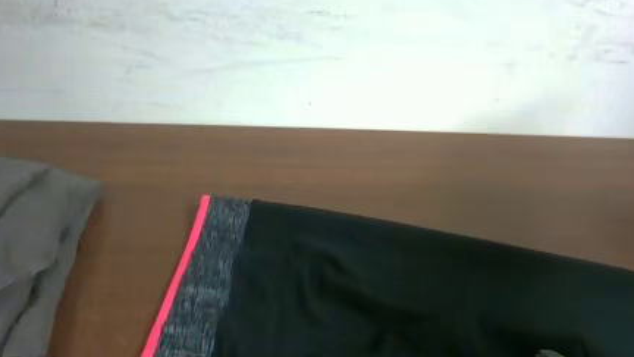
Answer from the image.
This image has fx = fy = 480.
| range offset pixel [509, 163] behind pixel [297, 354] | 31cm |
| pixel [11, 134]–pixel [297, 354] distance | 44cm |
| pixel [55, 153] distance from viewpoint | 50cm |
